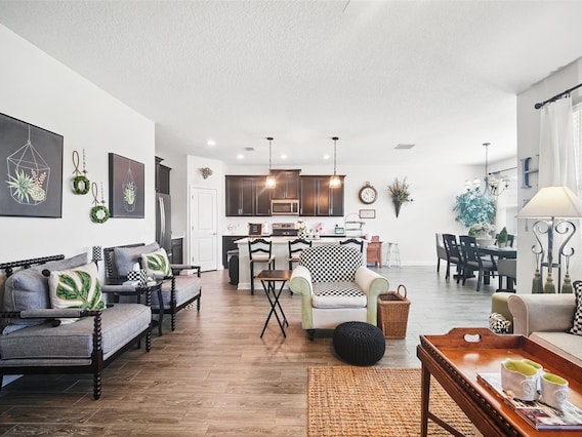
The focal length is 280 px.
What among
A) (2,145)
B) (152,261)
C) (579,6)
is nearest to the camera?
(579,6)

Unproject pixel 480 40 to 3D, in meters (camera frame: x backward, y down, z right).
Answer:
(-2.35, -1.51, 1.61)

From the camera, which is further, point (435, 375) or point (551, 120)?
point (551, 120)

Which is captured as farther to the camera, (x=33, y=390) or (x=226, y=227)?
(x=226, y=227)

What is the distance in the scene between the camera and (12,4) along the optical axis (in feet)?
6.95

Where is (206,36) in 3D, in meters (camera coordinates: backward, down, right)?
(-2.40, -1.52, -0.70)

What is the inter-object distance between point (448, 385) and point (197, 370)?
2066 millimetres

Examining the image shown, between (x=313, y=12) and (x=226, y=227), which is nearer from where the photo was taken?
(x=313, y=12)

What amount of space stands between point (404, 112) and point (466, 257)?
11.4 ft

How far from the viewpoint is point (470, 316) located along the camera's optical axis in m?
3.77

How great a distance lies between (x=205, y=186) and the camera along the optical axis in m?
7.39

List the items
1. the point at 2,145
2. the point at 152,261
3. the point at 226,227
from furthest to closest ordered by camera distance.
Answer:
the point at 226,227 > the point at 152,261 > the point at 2,145

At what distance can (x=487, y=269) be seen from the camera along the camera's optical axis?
17.2 ft

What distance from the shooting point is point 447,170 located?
315 inches

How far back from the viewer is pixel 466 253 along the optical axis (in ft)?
18.6

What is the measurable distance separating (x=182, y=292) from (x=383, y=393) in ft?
8.32

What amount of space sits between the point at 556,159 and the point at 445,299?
8.94ft

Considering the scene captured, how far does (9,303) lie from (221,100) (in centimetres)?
287

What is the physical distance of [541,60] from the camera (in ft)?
8.60

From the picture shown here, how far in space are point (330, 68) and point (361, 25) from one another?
67 centimetres

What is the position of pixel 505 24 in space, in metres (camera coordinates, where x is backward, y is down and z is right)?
(-2.14, -1.50, 1.67)

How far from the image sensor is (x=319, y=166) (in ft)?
26.8

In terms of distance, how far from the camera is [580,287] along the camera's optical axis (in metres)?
2.04
